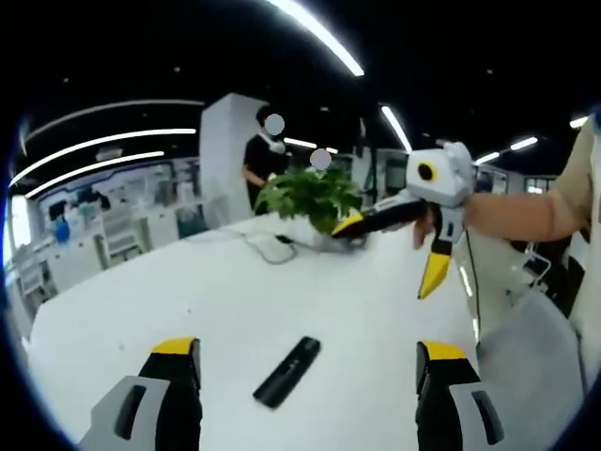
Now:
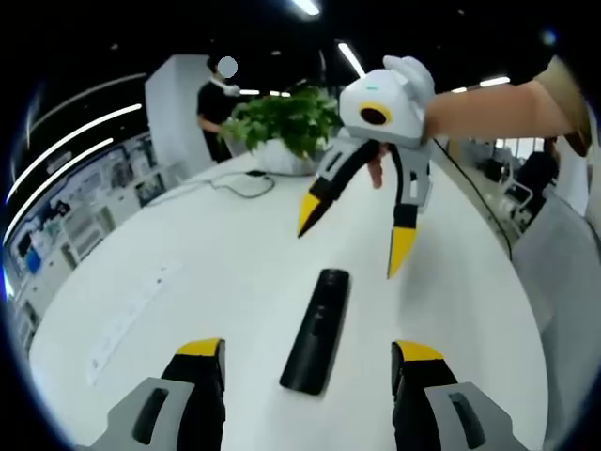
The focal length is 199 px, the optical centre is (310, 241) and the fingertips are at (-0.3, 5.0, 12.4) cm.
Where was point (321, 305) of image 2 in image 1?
[295, 359]
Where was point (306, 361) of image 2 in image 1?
[274, 388]
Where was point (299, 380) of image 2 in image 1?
[266, 396]
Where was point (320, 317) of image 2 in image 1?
[291, 365]
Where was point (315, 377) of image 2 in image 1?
[275, 397]
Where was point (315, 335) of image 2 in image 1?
[284, 375]
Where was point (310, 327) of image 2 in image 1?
[283, 370]
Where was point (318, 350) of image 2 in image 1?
[283, 384]
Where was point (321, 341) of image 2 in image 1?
[287, 379]
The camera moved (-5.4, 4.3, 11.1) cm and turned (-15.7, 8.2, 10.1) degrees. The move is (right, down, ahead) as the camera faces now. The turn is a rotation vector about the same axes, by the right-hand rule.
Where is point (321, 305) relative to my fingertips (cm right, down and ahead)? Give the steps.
In image 1: (295, 359)
Lens distortion: significant, but it mostly cancels in the depth
With the camera's turn undone = (295, 359) rotated by (15.7, -8.2, -10.1) degrees = (284, 298)
Shift in x = 284 - 321 = -37 px
Pixels from centre = 284 - 310 = -26 px
Depth = (focal length · move right - pixels from centre · move ahead) / shift = (199 · (-5.4) - (-26) · 11.1) / (-37) = (-1074.6 - (-288.6)) / (-37) = -786 / (-37) = 21.2 cm
Right of the camera ≈ 1.2 cm
Down from the camera ≈ 7.0 cm
From the fingertips = (right, down, depth) - fingertips = (1.2, 7.0, 21.2) - (-0.3, 5.0, 12.4) = (1.5, 2.0, 8.8) cm
Would closing now pinch that exact spot? no
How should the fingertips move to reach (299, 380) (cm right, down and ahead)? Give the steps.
In image 1: (266, 396)
Lens distortion: too large to triangulate
Depth ≈ 14.6 cm
Right of the camera ≈ -1.0 cm
Down from the camera ≈ 12.3 cm
From the fingertips = (right, down, depth) - fingertips = (-1.0, 12.3, 14.6) - (-0.3, 5.0, 12.4) = (-0.7, 7.3, 2.2) cm
Would closing now pinch that exact spot? no
